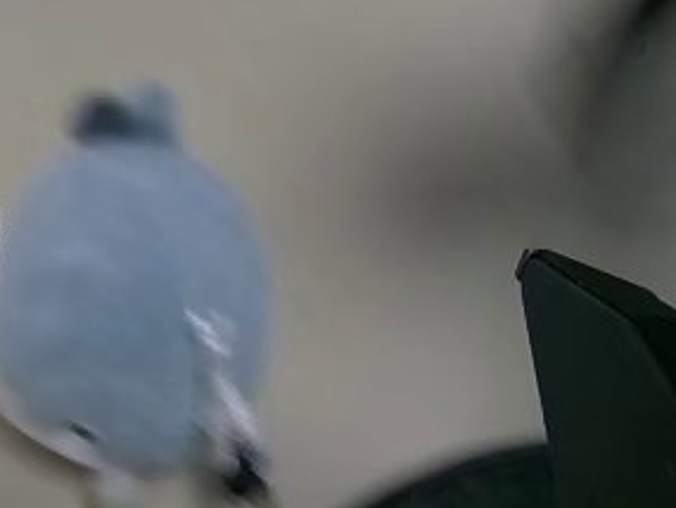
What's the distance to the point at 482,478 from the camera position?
About 26.7 cm
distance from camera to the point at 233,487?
About 26.5 cm
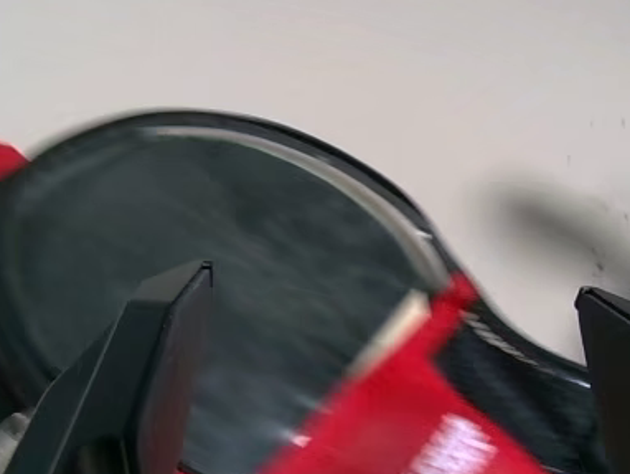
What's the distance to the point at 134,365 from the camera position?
About 9.0 cm
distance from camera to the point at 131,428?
About 8.0 cm
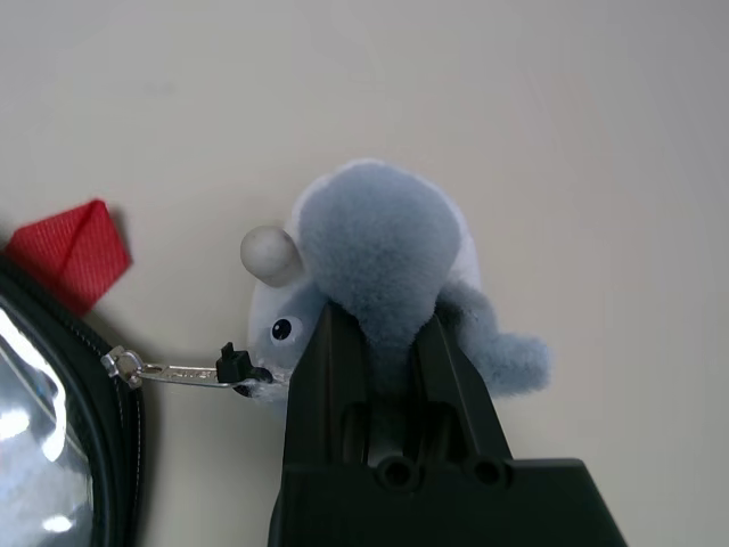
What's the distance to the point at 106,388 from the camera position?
About 13.8 cm
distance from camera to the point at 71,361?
About 13.3 cm
